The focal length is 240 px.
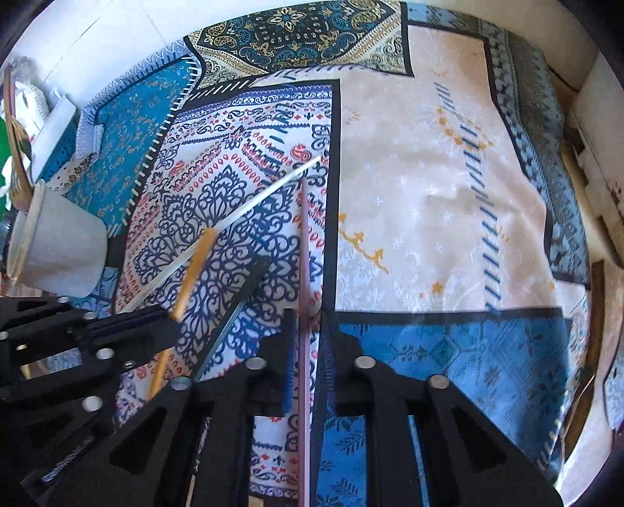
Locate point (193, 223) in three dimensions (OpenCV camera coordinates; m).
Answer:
(-0.079, -0.024, 0.156)

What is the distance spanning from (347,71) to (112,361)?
26.4cm

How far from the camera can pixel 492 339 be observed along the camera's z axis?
0.10 meters

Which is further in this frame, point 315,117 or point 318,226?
point 315,117

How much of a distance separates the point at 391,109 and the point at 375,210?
0.315 ft

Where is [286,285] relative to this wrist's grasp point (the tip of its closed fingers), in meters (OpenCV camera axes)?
(-0.011, -0.021, 0.004)

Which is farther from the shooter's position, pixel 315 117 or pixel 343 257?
pixel 315 117

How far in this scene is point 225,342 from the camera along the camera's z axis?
13.1cm

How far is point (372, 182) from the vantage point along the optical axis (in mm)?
139

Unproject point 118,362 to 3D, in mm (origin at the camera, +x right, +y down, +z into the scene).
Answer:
(-80, 45, 73)

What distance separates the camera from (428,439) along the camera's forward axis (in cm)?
4.9

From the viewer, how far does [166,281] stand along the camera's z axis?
14.8 cm

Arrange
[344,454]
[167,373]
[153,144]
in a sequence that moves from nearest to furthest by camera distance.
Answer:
[344,454], [167,373], [153,144]

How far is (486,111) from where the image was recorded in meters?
0.15

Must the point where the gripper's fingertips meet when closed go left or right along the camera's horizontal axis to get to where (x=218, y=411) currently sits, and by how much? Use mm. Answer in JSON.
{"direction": "left", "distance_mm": 25}

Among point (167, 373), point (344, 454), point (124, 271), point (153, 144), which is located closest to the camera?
point (344, 454)

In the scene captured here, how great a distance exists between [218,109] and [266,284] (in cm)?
17.2

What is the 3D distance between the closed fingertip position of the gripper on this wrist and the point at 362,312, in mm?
31

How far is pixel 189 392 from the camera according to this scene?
0.197 ft

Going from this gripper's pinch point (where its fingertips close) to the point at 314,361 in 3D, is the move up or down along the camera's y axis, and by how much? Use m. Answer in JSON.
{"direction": "down", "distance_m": 0.020}

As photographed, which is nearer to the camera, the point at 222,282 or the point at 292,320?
the point at 292,320

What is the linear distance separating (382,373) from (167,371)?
13.9 cm

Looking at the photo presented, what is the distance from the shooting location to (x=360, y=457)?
0.330 ft

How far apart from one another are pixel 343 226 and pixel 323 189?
0.03 m

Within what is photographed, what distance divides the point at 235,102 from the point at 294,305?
184 mm

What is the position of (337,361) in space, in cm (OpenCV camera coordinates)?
(1.2, 3.7, 7.9)

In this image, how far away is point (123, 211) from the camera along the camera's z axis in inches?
6.89
